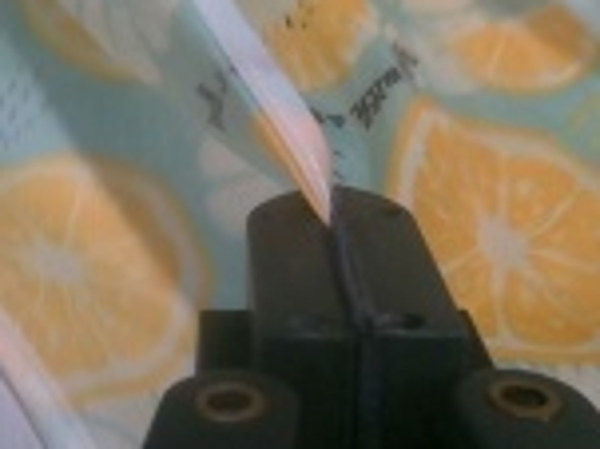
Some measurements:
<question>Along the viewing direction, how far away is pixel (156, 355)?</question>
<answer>5.9 in</answer>
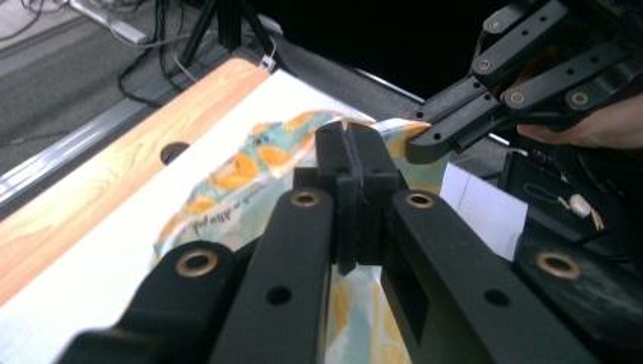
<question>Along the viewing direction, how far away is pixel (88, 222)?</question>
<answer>16.2 in</answer>
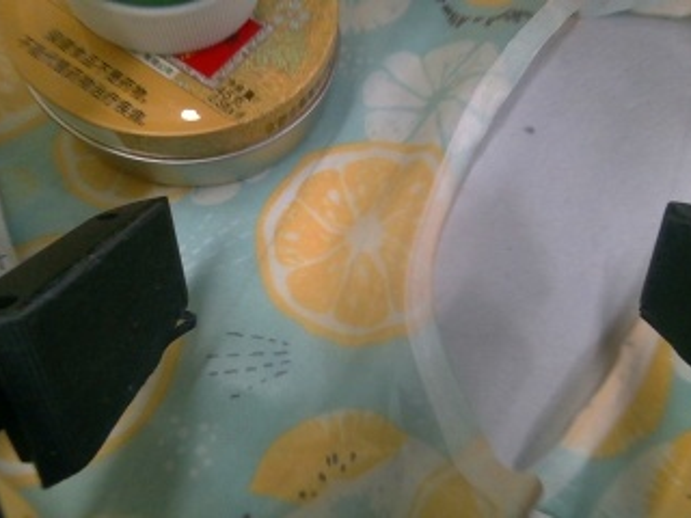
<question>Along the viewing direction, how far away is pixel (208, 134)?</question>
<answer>3.8 in</answer>
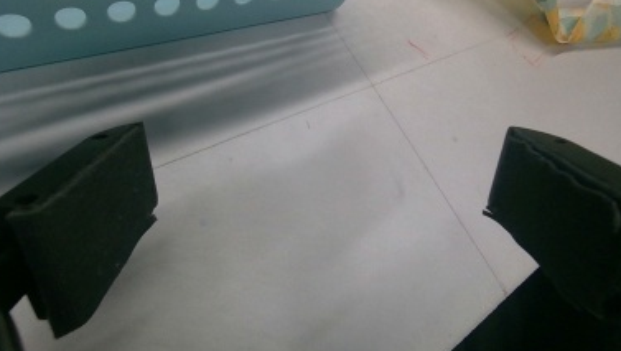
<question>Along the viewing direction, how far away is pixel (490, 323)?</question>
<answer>5.7 in</answer>
